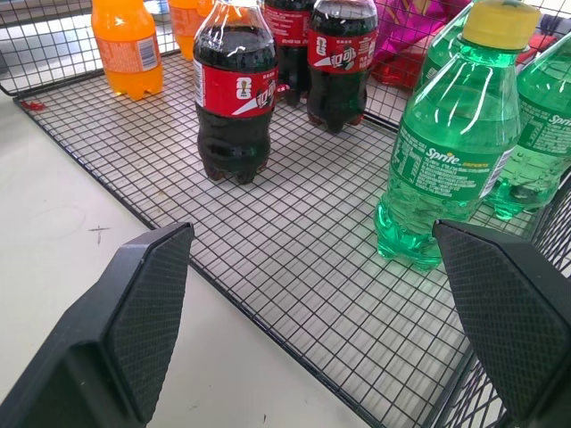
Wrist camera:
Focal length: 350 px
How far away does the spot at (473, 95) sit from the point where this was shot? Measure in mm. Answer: 174 millimetres
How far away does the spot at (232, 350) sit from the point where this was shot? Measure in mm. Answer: 205 millimetres
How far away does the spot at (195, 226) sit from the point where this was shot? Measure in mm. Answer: 274 millimetres
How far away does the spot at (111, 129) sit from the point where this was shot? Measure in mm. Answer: 367 millimetres
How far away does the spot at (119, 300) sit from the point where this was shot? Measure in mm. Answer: 63 millimetres
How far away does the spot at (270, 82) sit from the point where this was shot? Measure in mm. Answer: 263 millimetres
